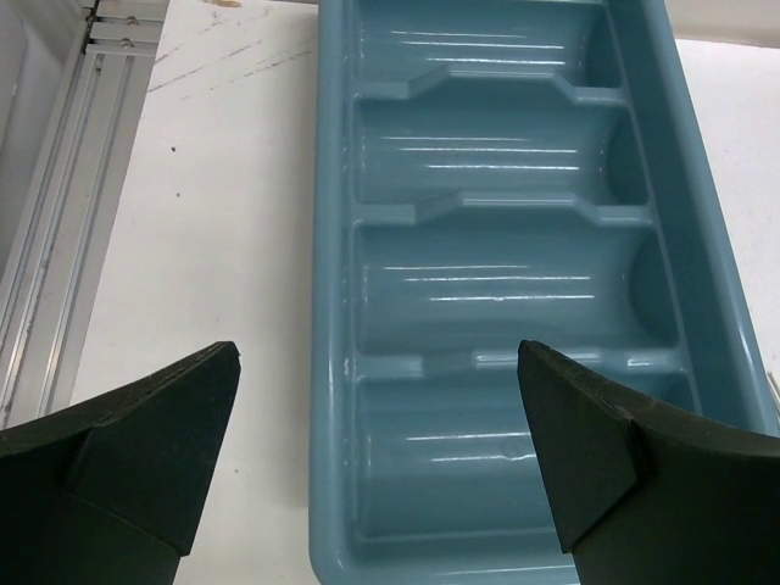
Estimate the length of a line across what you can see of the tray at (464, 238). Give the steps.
Real size ≈ 29.1 cm
Edge pixels: (315, 292), (741, 292)
Size in pixels = 741 − 315 = 426 px
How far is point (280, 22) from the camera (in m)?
0.492
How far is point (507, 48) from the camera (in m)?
0.464
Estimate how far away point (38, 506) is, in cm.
6.7
